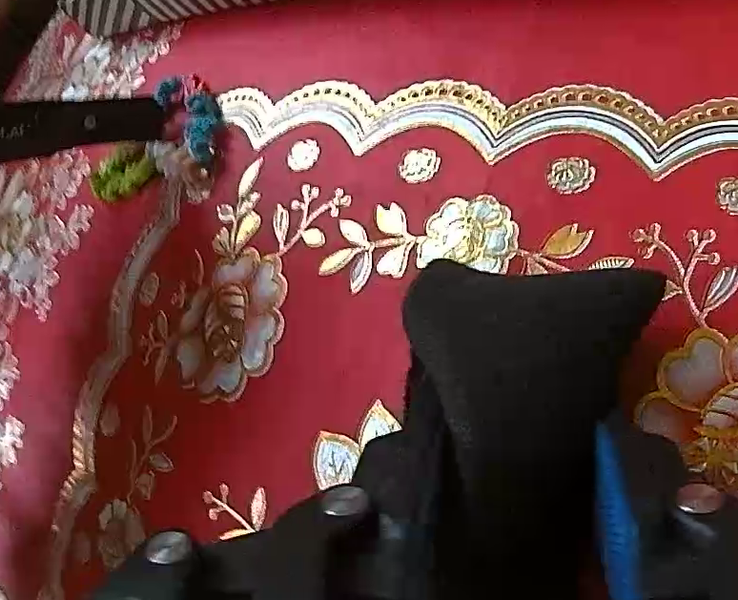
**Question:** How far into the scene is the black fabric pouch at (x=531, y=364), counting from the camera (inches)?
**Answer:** It's about 4.0 inches away.

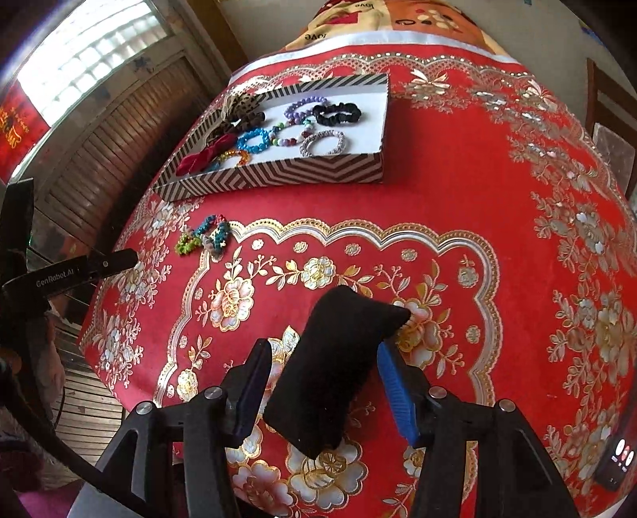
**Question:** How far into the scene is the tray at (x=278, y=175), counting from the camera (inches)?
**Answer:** It's about 8.9 inches away.

